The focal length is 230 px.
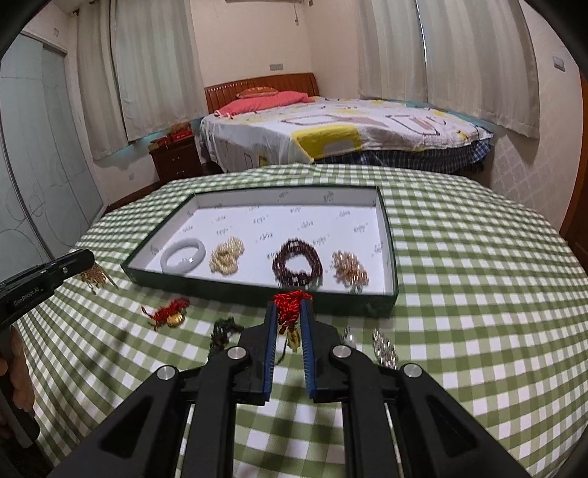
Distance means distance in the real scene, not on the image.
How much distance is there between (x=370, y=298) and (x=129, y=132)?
8.493 feet

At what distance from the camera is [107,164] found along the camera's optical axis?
72.21 inches

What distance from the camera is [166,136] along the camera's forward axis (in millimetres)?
1887

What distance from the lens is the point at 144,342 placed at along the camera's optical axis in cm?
19.2

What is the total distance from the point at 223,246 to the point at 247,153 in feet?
2.53

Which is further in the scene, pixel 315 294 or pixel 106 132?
pixel 106 132

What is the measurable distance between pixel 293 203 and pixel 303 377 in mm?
278

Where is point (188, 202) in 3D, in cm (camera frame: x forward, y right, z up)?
(39.6, -19.7, 7.1)

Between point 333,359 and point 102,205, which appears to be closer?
point 333,359

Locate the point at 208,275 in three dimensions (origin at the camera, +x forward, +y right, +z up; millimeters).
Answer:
(267, -104, -44)

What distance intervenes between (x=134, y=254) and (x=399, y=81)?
207.2 centimetres

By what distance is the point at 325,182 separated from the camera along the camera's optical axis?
42.0cm

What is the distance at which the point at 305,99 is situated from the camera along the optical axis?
2.05 m

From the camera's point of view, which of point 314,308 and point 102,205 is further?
point 102,205

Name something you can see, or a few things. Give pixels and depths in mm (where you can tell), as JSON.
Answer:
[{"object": "pearl bracelet", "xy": [227, 255]}, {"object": "pearl ring", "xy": [348, 336]}, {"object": "bed", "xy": [332, 129], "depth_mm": 619}, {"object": "red knotted charm", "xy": [291, 308], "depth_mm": 121}, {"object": "dark red bead bracelet", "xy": [297, 263]}, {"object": "white bangle", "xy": [183, 255]}]

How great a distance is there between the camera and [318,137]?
1.983 ft

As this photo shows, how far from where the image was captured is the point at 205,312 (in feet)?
0.73

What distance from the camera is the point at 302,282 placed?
22.9 cm
